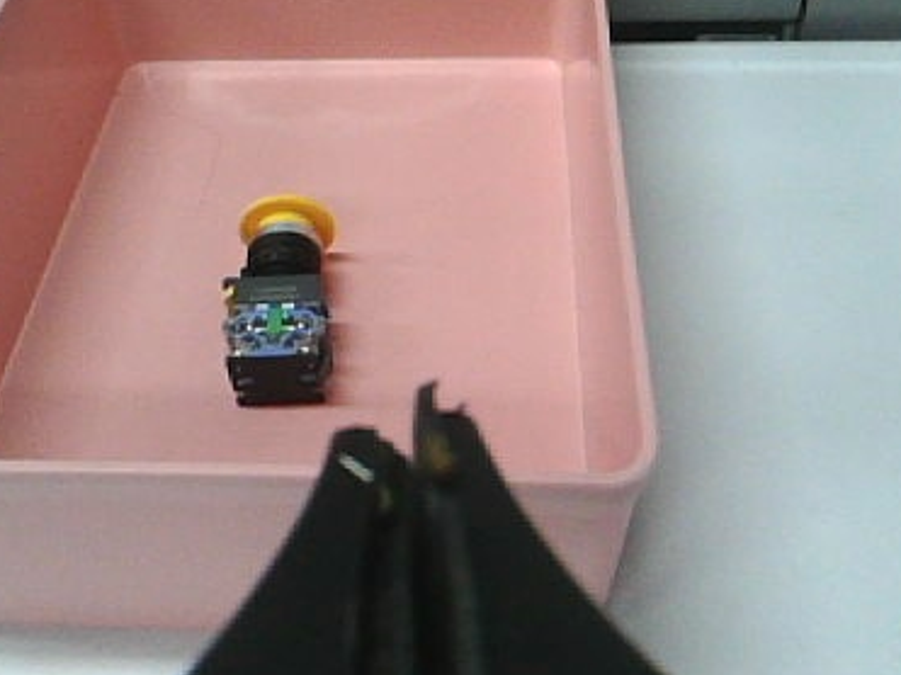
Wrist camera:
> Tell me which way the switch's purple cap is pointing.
The cap is yellow, not purple; it points away from the gripper.
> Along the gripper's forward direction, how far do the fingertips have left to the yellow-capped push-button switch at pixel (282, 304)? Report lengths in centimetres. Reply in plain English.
Roughly 29.5 cm ahead of the tips.
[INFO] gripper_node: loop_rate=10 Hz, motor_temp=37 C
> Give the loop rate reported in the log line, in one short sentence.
The reported loop rate is 10 Hz.
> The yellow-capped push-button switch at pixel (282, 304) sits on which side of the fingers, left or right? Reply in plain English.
For the yellow-capped push-button switch at pixel (282, 304), it's left.
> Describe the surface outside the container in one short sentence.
It is a plain, pale whitish surface.
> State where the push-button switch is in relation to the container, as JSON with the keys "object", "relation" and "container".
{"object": "push-button switch", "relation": "in", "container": "pink bin"}
